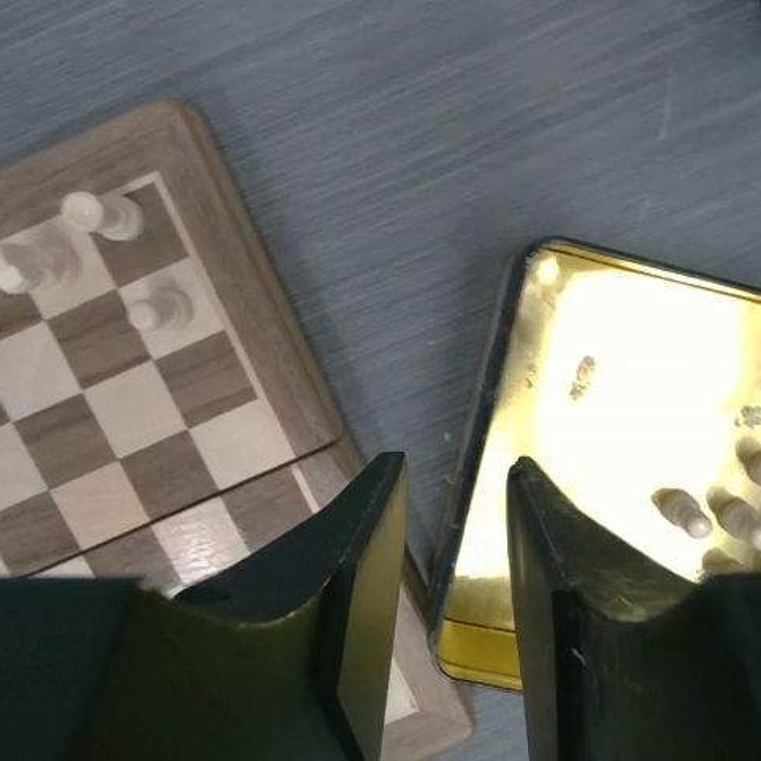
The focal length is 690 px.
- How big is the sideways gap from the hand to the board at pixel x=70, y=444, and which way? (in centimeters) Return JSON. Positive means right.
- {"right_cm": -15.2}
- If we only count the gripper's forward direction, how far is the pawn at pixel x=107, y=214 from the fingertips? (in centimeters) Return JSON.
- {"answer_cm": 11.1}
- How far do I need to slide sideways to line up with the pawn at pixel x=107, y=214? (in centimeters) Return JSON. Use signs: + is right.
- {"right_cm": -11.8}
- sideways move needed to align with the shallow golden-yellow metal tray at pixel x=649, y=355? (in centimeters) Return JSON. Use signs: + is right.
- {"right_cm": 8.2}
- How far does the camera sit from the board at pixel x=70, y=444? (in centimeters) Return JSON.
- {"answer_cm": 26.7}
